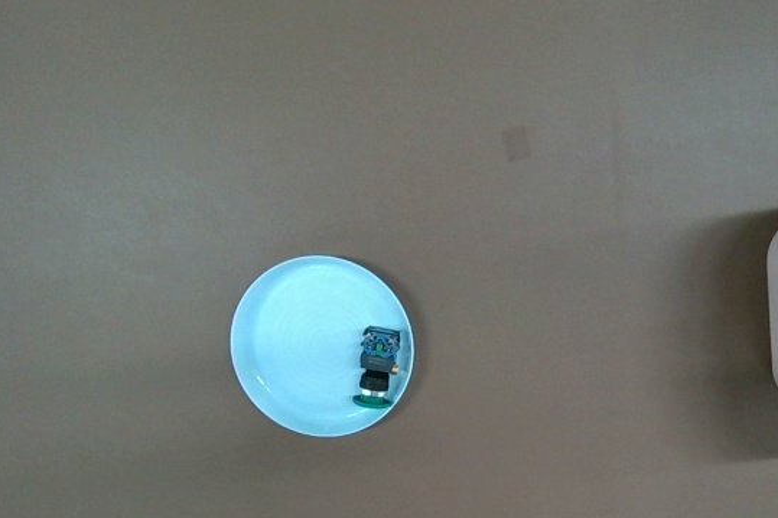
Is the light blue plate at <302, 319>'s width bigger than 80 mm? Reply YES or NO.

YES

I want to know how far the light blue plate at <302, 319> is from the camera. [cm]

About 56.9 cm

